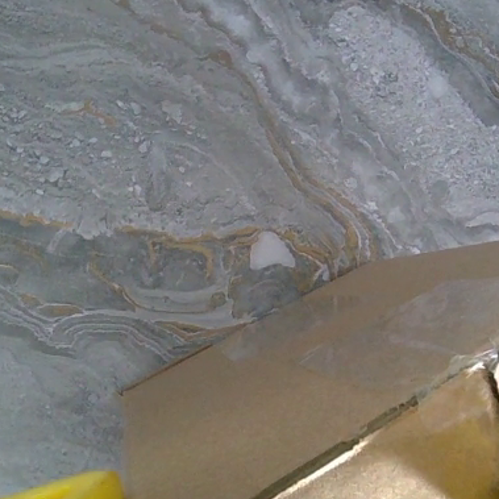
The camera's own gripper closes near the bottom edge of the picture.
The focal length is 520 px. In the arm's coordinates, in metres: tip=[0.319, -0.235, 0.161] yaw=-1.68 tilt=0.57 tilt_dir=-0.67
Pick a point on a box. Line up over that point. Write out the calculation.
Box: pixel (311, 435)
Going straight down, the gripper lands at: (311, 498)
Error right in the picture ~ -0.002 m
Error up in the picture ~ 0.013 m
Picture right, in the arm's axes = (cos(yaw), sin(yaw)) = (cos(-1.68), sin(-1.68)) = (-0.109, -0.994)
Picture up, in the arm's axes = (-sin(yaw), cos(yaw)) = (0.994, -0.109)
Move = error right * picture right + error up * picture up = -0.002 * (-0.109, -0.994) + 0.013 * (0.994, -0.109) = (0.013, 0.001) m
Target = tip + move = (0.319, -0.235) + (0.013, 0.001) = (0.332, -0.234) m
Length of the move = sqrt(0.013**2 + 0.001**2) = 0.013 m
Already lined up (within 0.02 m)? 0.013 < 0.02, so yes
